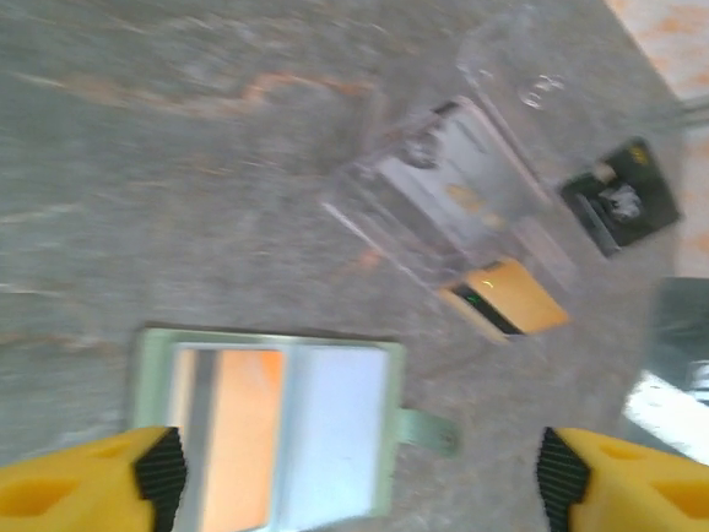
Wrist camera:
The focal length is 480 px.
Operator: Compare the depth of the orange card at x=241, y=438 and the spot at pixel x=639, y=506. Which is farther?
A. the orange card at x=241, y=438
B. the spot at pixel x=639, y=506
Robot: A
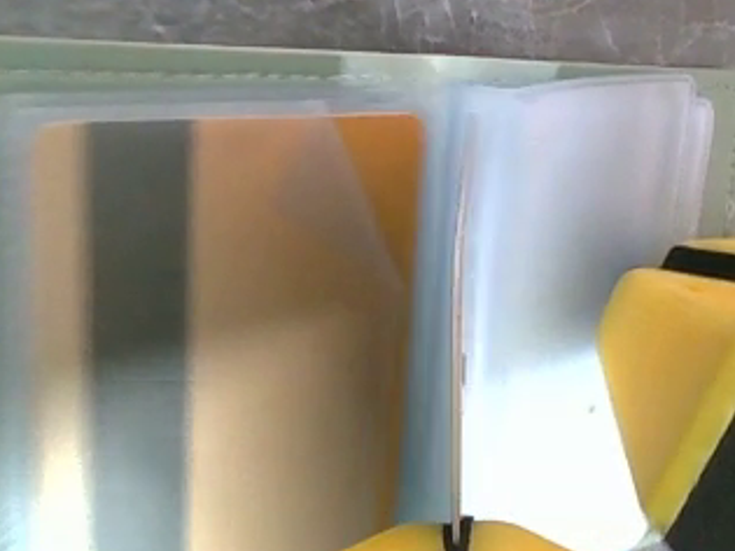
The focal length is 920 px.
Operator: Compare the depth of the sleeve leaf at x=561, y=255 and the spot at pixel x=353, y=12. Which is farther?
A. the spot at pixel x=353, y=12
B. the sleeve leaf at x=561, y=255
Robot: B
